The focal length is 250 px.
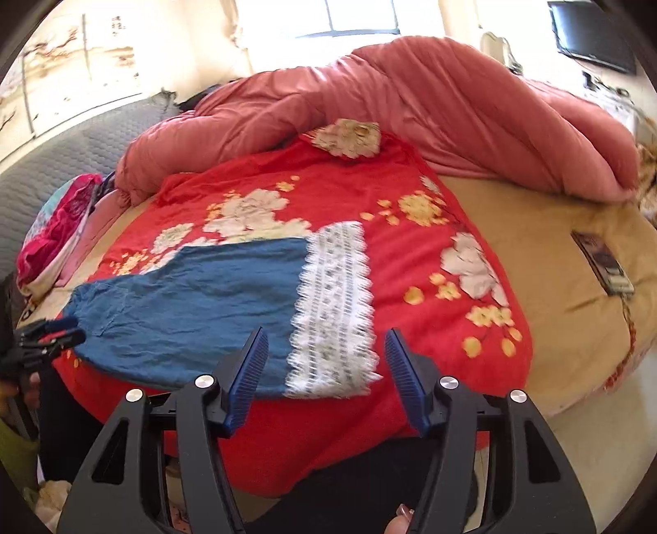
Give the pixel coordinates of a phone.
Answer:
(604, 263)

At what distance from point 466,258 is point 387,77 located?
1.698 ft

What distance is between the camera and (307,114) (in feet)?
1.82

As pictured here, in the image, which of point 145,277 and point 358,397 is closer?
point 358,397

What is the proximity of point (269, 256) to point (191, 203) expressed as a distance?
17.14 inches

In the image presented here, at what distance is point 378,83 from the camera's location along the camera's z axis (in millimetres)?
487

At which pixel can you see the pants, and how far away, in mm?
(197, 300), 278 mm

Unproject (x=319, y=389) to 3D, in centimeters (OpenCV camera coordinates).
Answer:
(-0.5, 8.5, 16.5)

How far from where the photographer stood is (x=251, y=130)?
60.0 cm

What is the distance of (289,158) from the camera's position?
0.58 metres

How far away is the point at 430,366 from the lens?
0.273ft

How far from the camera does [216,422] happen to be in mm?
58

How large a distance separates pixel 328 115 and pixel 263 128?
17.9cm

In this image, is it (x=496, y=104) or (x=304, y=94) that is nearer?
(x=496, y=104)

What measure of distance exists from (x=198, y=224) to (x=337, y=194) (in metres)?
0.30

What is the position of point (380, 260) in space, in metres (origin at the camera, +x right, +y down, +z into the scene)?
(0.061, -0.011, 0.282)

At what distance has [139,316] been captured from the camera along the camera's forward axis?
10.70 inches

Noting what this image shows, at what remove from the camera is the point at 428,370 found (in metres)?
0.08

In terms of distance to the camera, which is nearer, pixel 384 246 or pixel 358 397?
pixel 358 397
